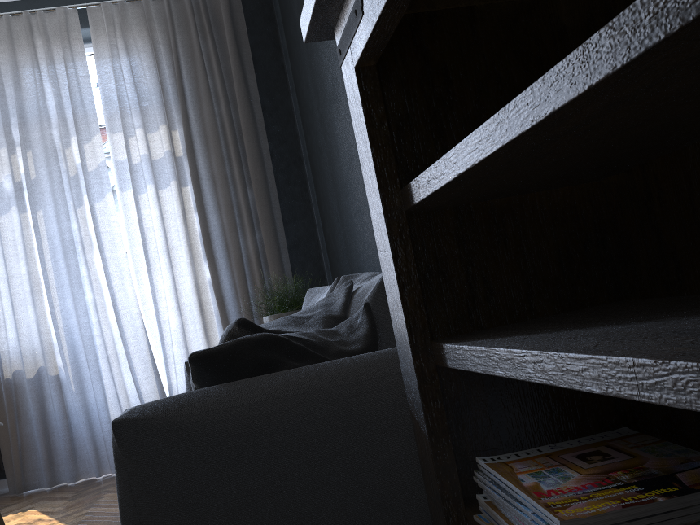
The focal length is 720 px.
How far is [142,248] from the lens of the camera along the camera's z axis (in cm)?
430

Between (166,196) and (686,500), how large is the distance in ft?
12.9

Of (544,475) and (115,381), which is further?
(115,381)

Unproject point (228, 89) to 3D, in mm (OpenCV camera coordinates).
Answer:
(-759, -1075, 4503)

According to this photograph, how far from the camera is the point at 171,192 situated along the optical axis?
4353 millimetres

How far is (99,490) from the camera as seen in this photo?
3.72 m

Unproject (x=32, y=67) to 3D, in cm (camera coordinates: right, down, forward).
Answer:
(-188, -116, 428)

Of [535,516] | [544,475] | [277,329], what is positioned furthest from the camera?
[277,329]

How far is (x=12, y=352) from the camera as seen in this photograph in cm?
414

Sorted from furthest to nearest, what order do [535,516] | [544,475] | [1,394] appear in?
1. [1,394]
2. [544,475]
3. [535,516]

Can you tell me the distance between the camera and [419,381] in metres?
1.05

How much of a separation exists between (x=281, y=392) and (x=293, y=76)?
142 inches

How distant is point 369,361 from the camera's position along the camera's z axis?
1261 millimetres

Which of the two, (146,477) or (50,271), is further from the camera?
(50,271)

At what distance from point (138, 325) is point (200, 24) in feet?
6.21

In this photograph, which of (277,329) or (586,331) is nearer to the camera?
(586,331)

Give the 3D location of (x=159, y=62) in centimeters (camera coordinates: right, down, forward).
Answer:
(-115, -121, 438)

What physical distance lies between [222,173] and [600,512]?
390cm

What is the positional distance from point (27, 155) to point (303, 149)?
5.42 ft

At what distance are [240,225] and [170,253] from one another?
17.7 inches

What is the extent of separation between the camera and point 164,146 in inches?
173

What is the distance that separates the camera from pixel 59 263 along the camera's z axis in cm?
422

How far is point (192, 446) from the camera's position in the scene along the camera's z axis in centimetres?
111
